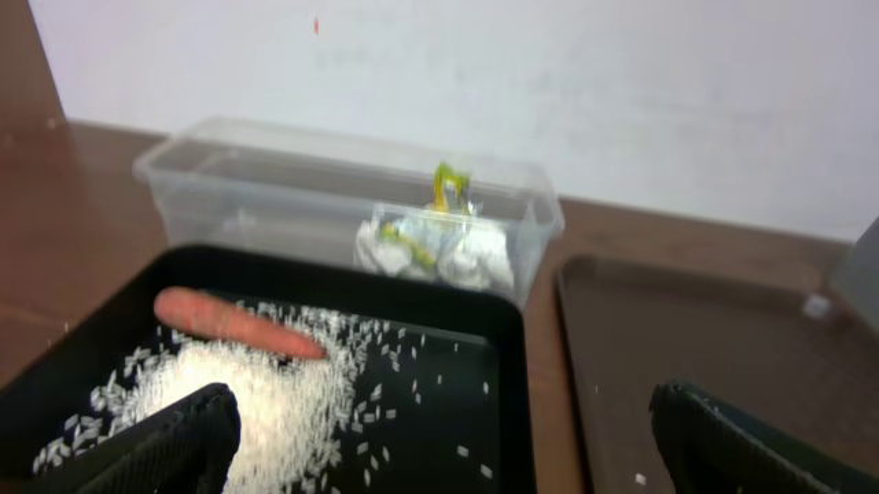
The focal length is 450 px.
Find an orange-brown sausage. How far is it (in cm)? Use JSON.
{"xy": [209, 317], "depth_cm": 30.5}
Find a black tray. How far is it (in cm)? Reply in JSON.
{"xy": [471, 320], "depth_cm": 35.1}
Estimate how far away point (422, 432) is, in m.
0.28
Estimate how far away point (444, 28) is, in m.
0.52
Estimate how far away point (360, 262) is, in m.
0.35
